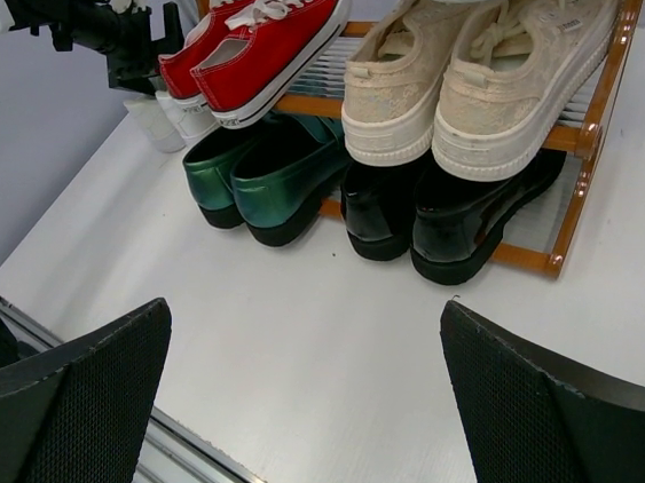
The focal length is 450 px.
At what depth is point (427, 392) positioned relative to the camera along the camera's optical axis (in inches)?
17.15

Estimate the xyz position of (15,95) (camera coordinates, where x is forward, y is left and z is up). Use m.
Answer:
(0.760, 0.530, 0.252)

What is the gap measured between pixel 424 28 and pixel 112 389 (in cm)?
35.3

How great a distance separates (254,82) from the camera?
0.47m

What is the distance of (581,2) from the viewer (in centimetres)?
34.5

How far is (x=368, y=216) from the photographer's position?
453 mm

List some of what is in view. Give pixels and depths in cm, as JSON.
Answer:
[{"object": "shelf", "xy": [597, 127], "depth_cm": 34.0}]

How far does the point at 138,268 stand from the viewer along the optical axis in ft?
2.15

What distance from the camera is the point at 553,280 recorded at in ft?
1.48

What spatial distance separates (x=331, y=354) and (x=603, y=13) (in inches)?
15.23

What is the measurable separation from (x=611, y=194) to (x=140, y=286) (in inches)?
23.69

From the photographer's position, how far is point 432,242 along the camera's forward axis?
42.2 centimetres

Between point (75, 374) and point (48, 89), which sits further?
point (48, 89)

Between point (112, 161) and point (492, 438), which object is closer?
point (492, 438)

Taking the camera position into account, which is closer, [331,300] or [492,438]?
[492,438]

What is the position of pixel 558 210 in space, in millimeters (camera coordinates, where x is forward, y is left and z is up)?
(490, -256, 34)

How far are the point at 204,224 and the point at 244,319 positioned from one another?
0.593ft

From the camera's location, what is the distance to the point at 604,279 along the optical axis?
0.44m
